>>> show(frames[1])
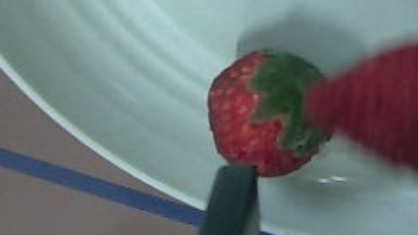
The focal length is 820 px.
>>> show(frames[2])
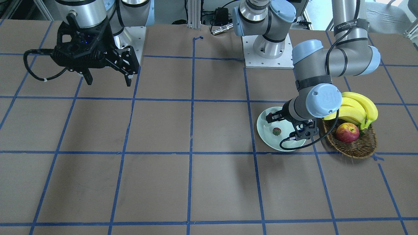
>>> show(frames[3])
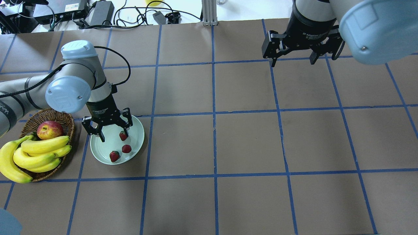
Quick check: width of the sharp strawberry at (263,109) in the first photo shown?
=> Approximately 2.4 cm
